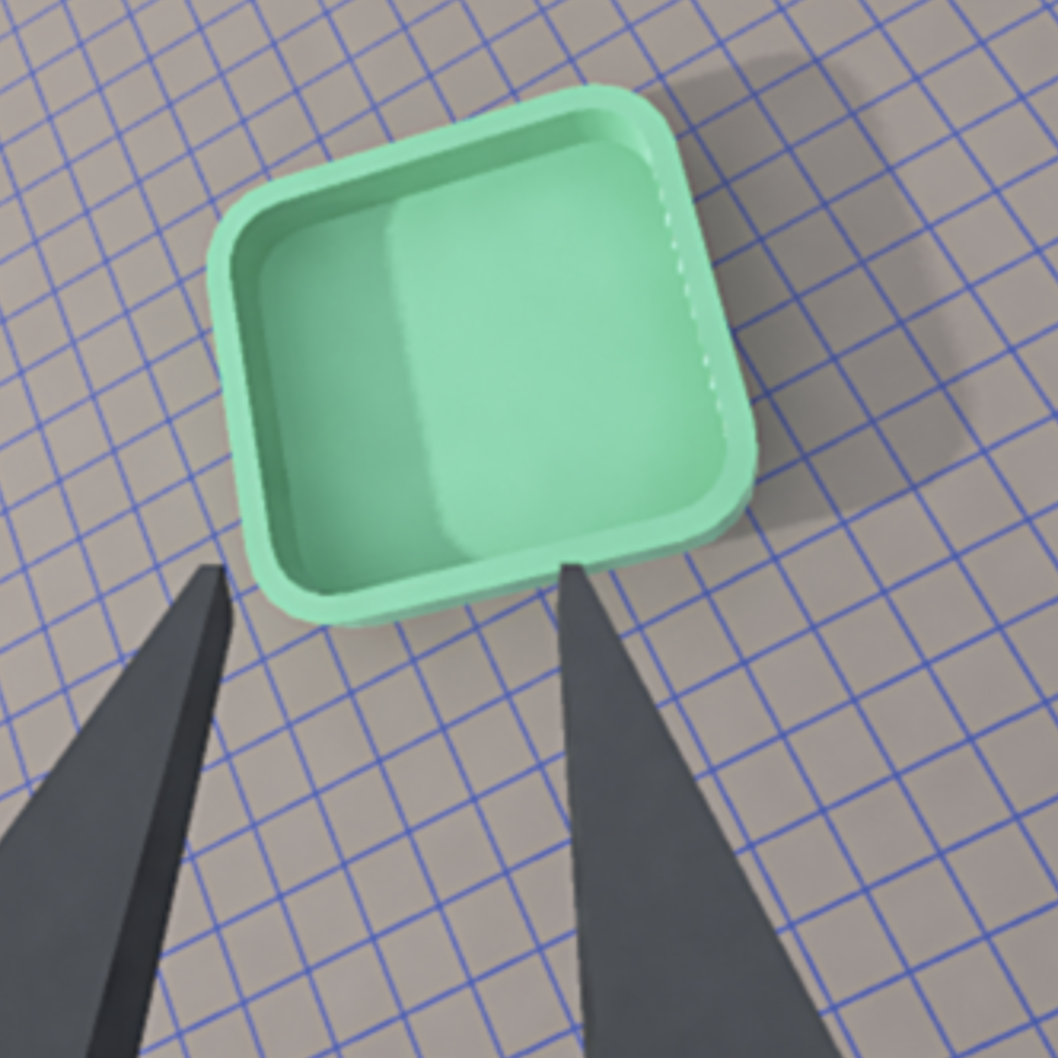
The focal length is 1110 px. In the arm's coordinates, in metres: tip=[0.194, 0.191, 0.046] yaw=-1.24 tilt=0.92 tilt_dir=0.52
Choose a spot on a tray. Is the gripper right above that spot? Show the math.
Tray: at (476, 364)
Where the gripper would land, going straight down: (550, 626)
Offset right in the picture ~ -0.013 m
Offset up in the picture ~ 0.051 m
Picture right, in the arm's axes = (cos(yaw), sin(yaw)) = (cos(-1.24), sin(-1.24)) = (0.325, -0.946)
Picture up, in the arm's axes = (-sin(yaw), cos(yaw)) = (0.946, 0.325)
Move = offset right * picture right + offset up * picture up = -0.013 * (0.325, -0.946) + 0.051 * (0.946, 0.325) = (0.044, 0.029) m
Goal = tip + move = (0.194, 0.191) + (0.044, 0.029) = (0.238, 0.220) m
Length of the move = sqrt(0.044**2 + 0.029**2) = 0.053 m
Lined up (within 0.02 m)? 0.053 >= 0.02, so no
